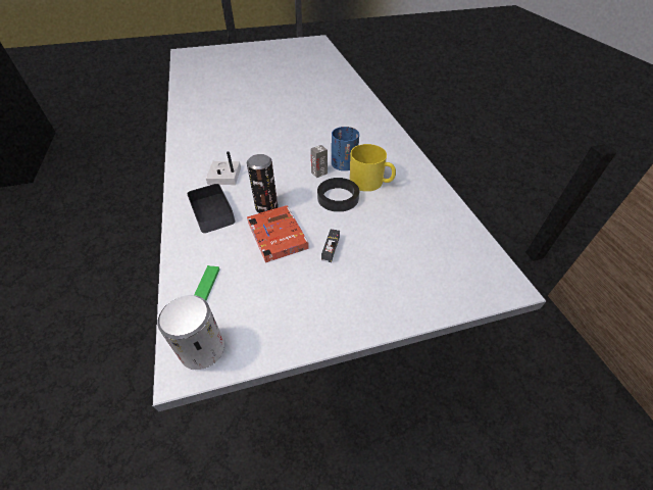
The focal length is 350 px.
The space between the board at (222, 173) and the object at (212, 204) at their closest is 3.6 centimetres.
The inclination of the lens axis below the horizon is 47°.
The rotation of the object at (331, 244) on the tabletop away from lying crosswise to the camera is 75°.
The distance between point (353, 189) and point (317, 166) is 11.4 centimetres.
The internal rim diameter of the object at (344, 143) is 6.7 centimetres.
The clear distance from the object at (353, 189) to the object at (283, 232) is 7.8 centimetres.
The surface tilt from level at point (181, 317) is 0°.
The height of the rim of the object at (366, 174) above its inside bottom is 7.6 centimetres.
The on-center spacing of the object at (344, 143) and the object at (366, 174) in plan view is 9.5 centimetres.
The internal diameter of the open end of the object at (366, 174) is 8.4 centimetres.
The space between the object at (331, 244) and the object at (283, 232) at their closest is 3.4 centimetres.
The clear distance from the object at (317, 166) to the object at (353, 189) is 4.5 centimetres.
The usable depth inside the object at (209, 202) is 3.0 centimetres.
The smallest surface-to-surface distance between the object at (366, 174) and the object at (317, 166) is 6.0 centimetres.
